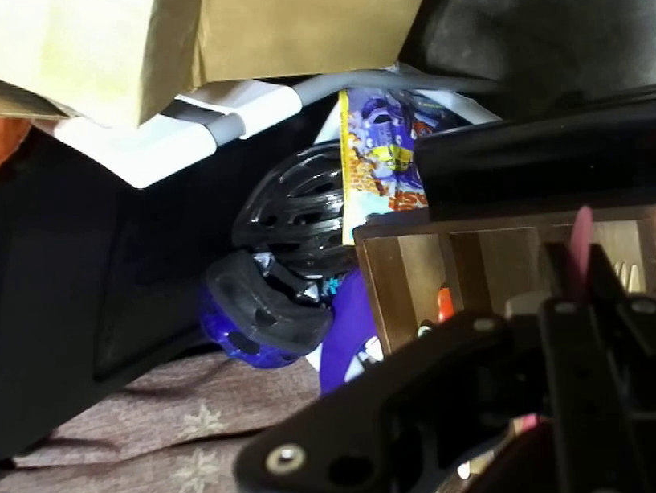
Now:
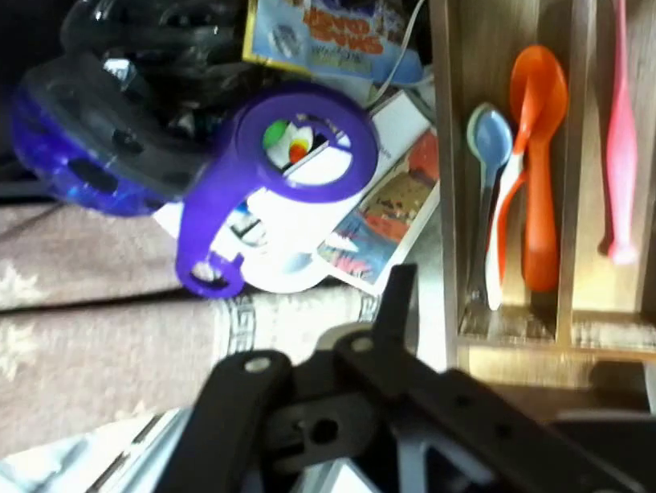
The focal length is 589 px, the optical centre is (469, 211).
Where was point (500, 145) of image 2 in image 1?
hidden
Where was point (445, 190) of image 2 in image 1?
hidden
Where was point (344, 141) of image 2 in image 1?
hidden
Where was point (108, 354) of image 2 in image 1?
hidden
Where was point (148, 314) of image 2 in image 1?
hidden
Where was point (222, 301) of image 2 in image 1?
hidden
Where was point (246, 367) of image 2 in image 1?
on the gripper
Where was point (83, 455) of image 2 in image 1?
out of view
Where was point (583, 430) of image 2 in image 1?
on the gripper
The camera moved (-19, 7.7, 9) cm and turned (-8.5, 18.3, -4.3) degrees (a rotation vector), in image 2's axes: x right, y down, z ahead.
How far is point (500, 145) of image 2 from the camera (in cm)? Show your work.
In image 1: hidden, so can't triangulate
Depth by eye ≈ 34.1 cm
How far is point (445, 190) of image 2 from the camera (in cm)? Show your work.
In image 1: hidden, so can't triangulate
Depth by eye ≈ 34.0 cm
